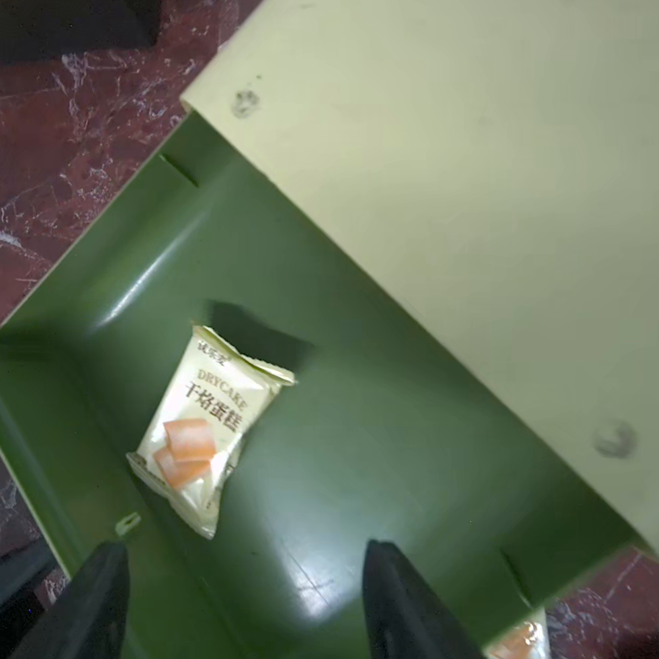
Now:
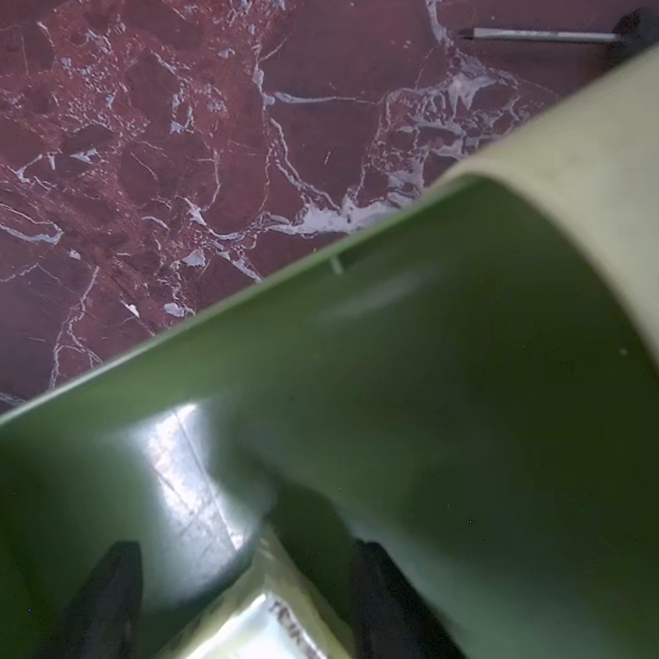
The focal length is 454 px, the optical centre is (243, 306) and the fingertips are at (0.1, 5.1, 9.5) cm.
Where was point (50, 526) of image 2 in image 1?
[96, 376]
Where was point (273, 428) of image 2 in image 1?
[194, 282]
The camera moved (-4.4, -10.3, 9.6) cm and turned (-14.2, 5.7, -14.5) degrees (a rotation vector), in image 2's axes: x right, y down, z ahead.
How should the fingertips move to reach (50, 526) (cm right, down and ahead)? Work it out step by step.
In image 1: (96, 376)
Lens distortion: small
Corrected for the turn = (96, 376) rotated by (14.2, -5.7, 14.5) degrees = (45, 218)
Shift in y = 218 - 526 = -308 px
Pixels from centre = 218 - 306 = -88 px
Depth = (focal length * move down - pixels from centre * move ahead) / shift = (454 * (-10.3) - (-88) * 9.6) / (-308) = (-4676.2 - (-844.8)) / (-308) = -3831.4 / (-308) = 12.4 cm
Right of the camera ~ -5.3 cm
Down from the camera ~ 5.6 cm
Offset = (right, down, depth) - fingertips = (-5.3, 5.6, 12.4) - (0.1, 5.1, 9.5) = (-5.4, 0.5, 2.9) cm
If I closed now, would that point be between the fingertips? no
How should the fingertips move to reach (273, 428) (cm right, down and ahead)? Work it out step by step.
In image 1: (194, 282)
Lens distortion: small
Corrected for the turn = (194, 282) rotated by (14.2, -5.7, 14.5) degrees = (167, 147)
Shift in y = 147 - 428 = -281 px
Pixels from centre = 147 - 306 = -159 px
Depth = (focal length * move down - pixels from centre * move ahead) / shift = (454 * (-10.3) - (-159) * 9.6) / (-281) = (-4676.2 - (-1526.4)) / (-281) = -3149.8 / (-281) = 11.2 cm
Right of the camera ~ 0.7 cm
Down from the camera ~ 2.8 cm
Offset = (right, down, depth) - fingertips = (0.7, 2.8, 11.2) - (0.1, 5.1, 9.5) = (0.6, -2.3, 1.7) cm
If I closed now, would that point be between the fingertips? no
